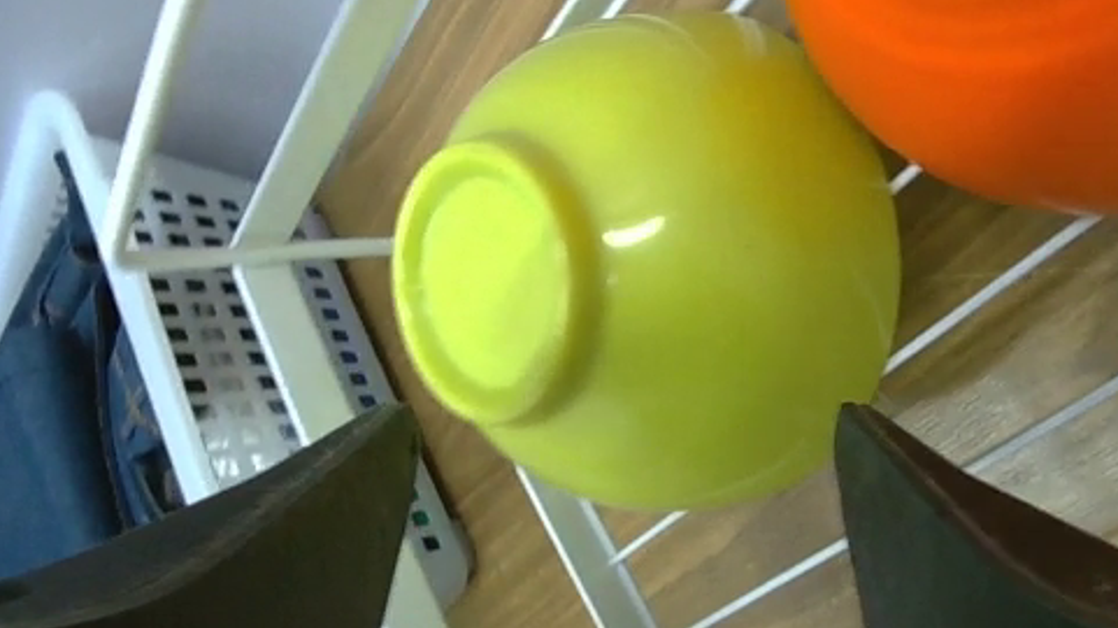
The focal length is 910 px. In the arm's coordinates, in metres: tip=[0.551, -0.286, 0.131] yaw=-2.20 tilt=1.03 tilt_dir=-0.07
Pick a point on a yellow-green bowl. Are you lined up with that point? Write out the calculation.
Yellow-green bowl: pixel (647, 250)
Where the gripper would land, going straight down: (687, 410)
Offset right in the image ≈ -0.001 m
Offset up in the image ≈ 0.029 m
Image right, in the arm's axes = (cos(yaw), sin(yaw)) = (cos(-2.20), sin(-2.20)) = (-0.589, -0.808)
Image up, in the arm's axes = (-sin(yaw), cos(yaw)) = (0.808, -0.589)
Move = offset right × image right + offset up × image up = -0.001 × (-0.589, -0.808) + 0.029 × (0.808, -0.589) = (0.024, -0.016) m
Goal = tip + move = (0.551, -0.286) + (0.024, -0.016) = (0.575, -0.302) m
Distance to move = √(0.024² + (-0.016)²) = 0.029 m
Lined up (within 0.02 m)? 0.029 ≥ 0.02, so no
